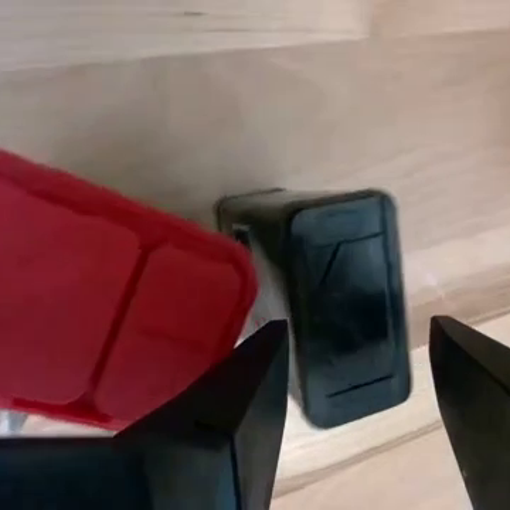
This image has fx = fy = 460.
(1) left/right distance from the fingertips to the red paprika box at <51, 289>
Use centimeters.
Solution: Close to 6.0 cm left.
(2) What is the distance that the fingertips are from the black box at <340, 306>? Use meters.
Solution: About 0.007 m.
